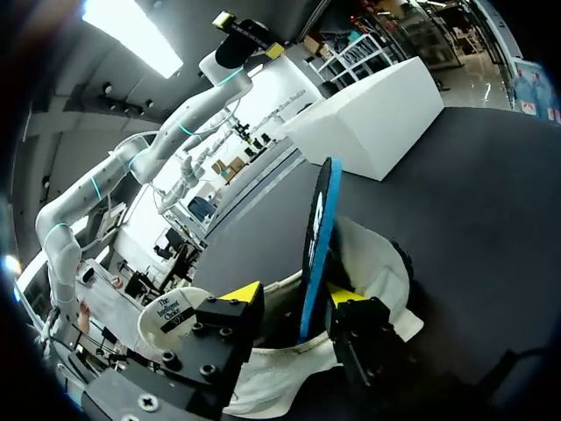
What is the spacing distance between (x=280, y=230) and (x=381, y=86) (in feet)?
1.22

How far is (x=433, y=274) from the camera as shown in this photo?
135mm

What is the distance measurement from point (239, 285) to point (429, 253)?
0.36m

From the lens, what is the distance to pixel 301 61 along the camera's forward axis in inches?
138.98

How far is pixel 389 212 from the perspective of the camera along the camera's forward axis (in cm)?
23.5

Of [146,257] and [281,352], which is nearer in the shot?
[281,352]

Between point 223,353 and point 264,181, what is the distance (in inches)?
41.97

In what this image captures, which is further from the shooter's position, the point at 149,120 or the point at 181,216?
the point at 149,120

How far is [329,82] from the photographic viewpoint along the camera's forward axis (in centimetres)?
341.9

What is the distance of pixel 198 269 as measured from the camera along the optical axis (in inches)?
28.12

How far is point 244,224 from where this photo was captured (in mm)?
667

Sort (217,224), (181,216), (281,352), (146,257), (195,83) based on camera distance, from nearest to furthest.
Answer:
(281,352) < (217,224) < (181,216) < (195,83) < (146,257)

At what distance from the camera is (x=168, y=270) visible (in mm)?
1500

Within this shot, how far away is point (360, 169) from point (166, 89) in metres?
4.44

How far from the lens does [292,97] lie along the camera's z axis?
330.3 cm

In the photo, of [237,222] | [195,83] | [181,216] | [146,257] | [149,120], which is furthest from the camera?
[146,257]

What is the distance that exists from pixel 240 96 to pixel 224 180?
410.9 centimetres

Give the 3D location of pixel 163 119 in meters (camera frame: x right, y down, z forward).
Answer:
(-3.172, -2.341, 3.192)

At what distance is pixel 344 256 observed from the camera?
10.8cm

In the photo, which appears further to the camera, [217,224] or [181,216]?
[181,216]

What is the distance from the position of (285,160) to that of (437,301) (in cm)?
104.3

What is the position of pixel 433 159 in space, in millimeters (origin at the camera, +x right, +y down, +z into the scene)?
(228, -93, 227)

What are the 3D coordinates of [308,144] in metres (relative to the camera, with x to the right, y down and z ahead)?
(0.041, -0.193, 0.469)
